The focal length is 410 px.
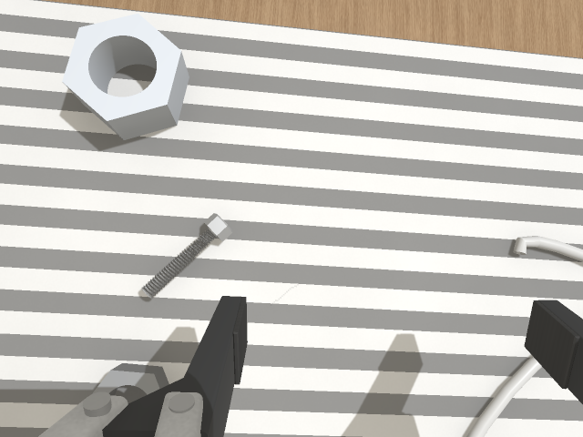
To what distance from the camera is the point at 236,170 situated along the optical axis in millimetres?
172

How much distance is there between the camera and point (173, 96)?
0.158m

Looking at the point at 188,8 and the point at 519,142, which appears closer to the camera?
the point at 519,142

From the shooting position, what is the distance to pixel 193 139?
0.172m

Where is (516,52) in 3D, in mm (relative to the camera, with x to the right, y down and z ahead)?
(105, -78, 193)

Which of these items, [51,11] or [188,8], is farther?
[188,8]

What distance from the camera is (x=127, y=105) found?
0.495 ft

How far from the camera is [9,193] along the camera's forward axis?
6.37 inches

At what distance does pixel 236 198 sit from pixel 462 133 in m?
0.104

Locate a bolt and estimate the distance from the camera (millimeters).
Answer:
[189, 253], 158 millimeters

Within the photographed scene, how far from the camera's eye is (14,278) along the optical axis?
15.7 centimetres

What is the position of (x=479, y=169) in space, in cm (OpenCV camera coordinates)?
(8.3, -2.1, 18.2)

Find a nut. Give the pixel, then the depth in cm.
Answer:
(118, 53), 16.5 cm

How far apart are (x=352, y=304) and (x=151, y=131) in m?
0.108

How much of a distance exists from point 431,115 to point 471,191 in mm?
38

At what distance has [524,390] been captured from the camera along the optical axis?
168 mm

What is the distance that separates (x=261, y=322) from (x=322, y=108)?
9.4 cm

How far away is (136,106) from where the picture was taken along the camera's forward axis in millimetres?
151

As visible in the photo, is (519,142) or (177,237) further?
(519,142)
